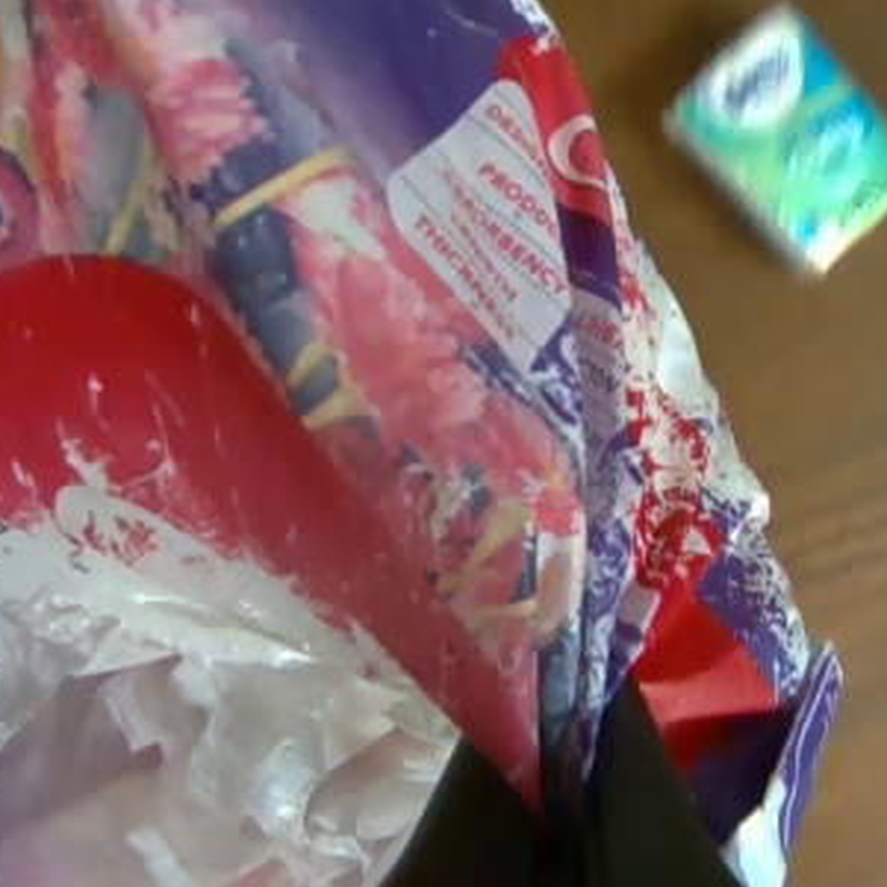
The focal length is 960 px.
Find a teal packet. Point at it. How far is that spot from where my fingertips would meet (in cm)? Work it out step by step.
Where the fingertips would meet: at (561, 721), depth ≈ 9.5 cm
Teal packet: at (776, 116), depth ≈ 31.9 cm
Forward = object depth − fingertip depth = 31.9 − 9.5 = 22.4 cm
Right of the fingertips ≈ 6.9 cm
Down from the fingertips ≈ -12.3 cm
Total distance = √(forward² + right² + down²) = √(22.4² + 6.9² + (-12.3)²) = 26.5 cm
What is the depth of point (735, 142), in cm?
31.9
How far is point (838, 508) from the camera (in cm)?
35.4
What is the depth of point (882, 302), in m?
0.352
